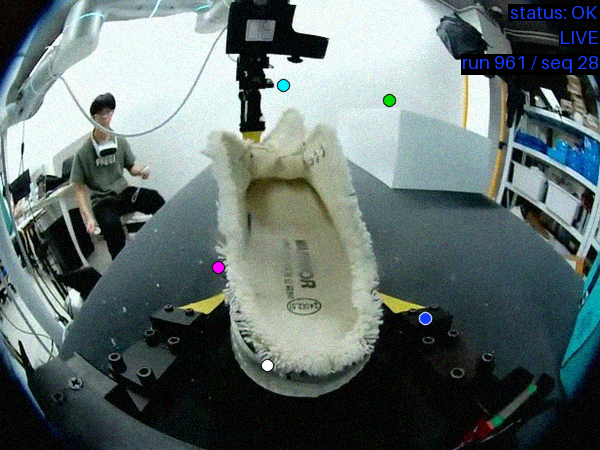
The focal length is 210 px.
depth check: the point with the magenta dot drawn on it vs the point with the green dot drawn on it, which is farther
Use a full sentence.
Between the point with the magenta dot drawn on it and the point with the green dot drawn on it, the more distant from the lens is the point with the green dot drawn on it.

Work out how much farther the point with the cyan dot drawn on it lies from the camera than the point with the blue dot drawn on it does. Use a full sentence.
Subtracting the depth of the point with the blue dot drawn on it from that of the point with the cyan dot drawn on it gives 45.1 inches.

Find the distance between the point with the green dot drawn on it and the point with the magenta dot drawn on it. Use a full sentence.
The distance from the point with the green dot drawn on it to the point with the magenta dot drawn on it is 65.5 inches.

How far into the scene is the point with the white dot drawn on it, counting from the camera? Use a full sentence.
In camera coordinates, the point with the white dot drawn on it has a depth of 2.6 inches.

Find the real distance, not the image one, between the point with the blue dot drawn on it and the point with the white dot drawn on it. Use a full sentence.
The actual distance between the point with the blue dot drawn on it and the point with the white dot drawn on it is close to 2.6 inches.

